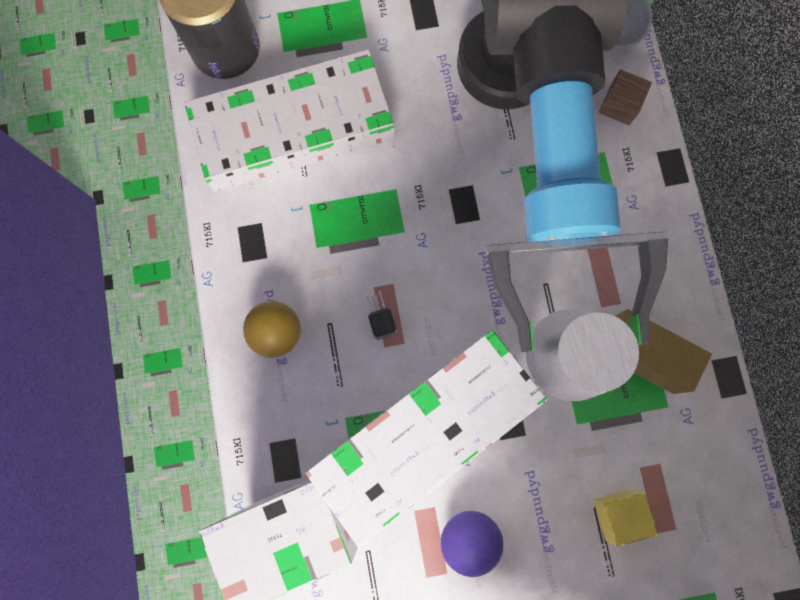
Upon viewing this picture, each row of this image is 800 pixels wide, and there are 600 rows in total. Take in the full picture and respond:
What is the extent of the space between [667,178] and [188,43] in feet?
1.63

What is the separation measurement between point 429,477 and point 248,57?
48.4 centimetres

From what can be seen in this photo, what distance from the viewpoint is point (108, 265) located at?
1.40 meters

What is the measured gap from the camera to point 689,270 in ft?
2.32

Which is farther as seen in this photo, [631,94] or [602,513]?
[631,94]

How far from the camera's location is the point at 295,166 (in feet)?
2.37

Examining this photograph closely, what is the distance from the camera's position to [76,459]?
1.14m

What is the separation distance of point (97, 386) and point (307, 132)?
2.624 feet

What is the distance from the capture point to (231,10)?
648 mm

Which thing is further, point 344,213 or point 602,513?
point 344,213

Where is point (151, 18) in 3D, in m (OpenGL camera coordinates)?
(-0.527, 0.597, -1.491)

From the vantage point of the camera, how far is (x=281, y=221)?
71.7cm

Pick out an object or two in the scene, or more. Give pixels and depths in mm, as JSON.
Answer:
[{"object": "block", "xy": [625, 97], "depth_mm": 702}]

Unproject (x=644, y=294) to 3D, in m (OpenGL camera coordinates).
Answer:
(0.159, 0.004, -0.456)

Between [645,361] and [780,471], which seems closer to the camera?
[645,361]

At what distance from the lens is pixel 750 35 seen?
2.744 ft

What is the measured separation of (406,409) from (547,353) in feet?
0.33

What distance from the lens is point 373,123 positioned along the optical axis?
69.7cm
